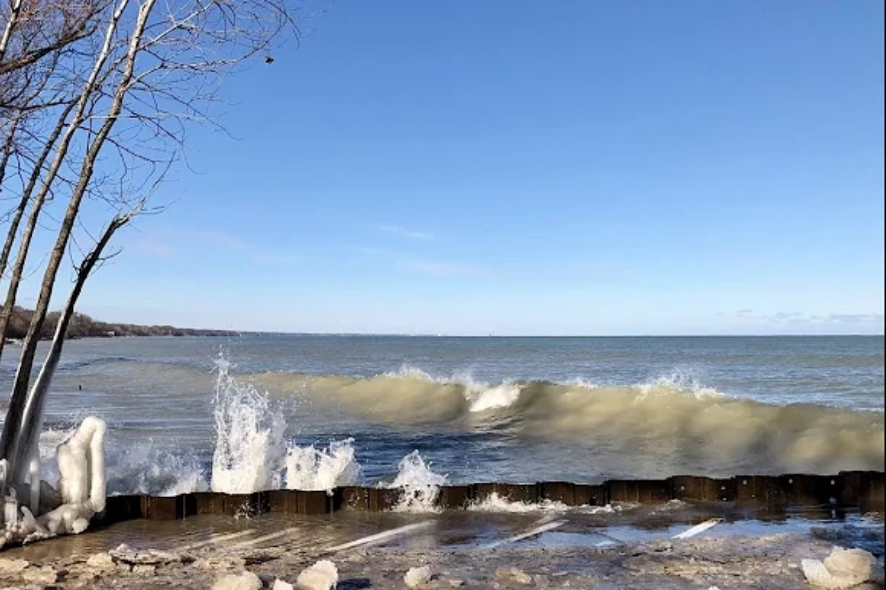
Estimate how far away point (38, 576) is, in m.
5.777
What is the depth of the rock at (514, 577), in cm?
594.5
